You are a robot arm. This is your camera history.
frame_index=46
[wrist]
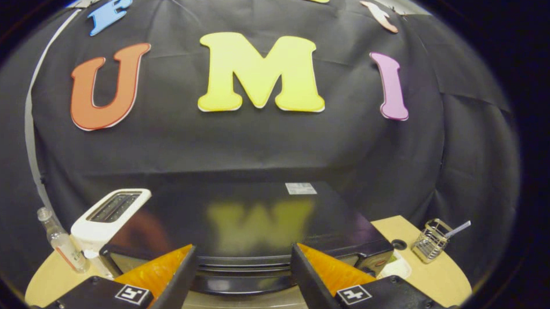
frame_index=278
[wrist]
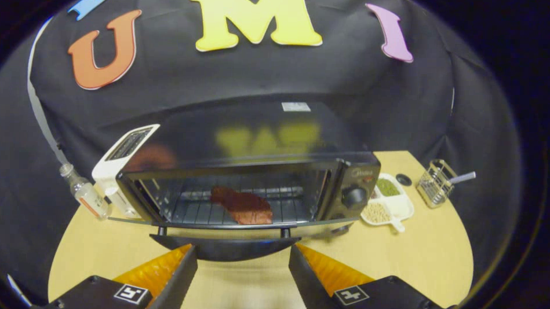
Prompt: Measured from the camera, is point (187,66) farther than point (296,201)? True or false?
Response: true

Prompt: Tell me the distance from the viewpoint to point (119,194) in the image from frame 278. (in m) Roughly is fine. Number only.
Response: 0.26

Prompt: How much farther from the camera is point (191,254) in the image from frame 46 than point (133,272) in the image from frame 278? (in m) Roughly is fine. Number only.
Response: 0.05

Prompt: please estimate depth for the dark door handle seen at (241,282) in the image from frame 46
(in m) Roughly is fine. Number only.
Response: 0.13

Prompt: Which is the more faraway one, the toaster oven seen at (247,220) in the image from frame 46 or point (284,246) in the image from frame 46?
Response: toaster oven seen at (247,220) in the image from frame 46

